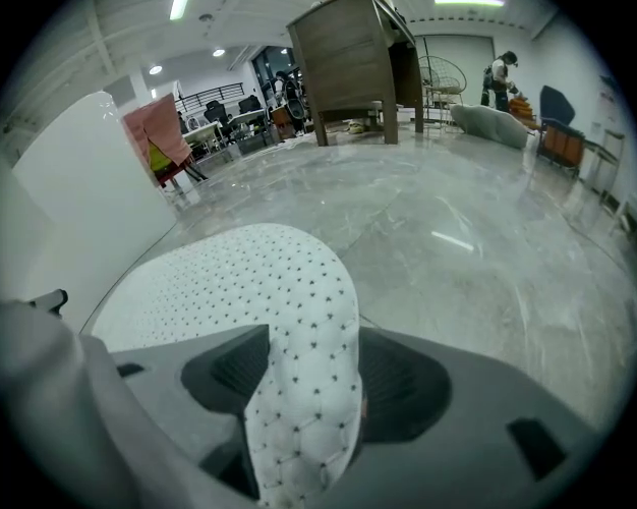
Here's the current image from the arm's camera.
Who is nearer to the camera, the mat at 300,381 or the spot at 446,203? mat at 300,381
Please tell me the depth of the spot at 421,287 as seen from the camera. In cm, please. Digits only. 11.8
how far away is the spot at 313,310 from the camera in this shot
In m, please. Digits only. 0.124
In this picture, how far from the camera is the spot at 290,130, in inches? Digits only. 118.7
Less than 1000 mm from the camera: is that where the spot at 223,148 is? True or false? false
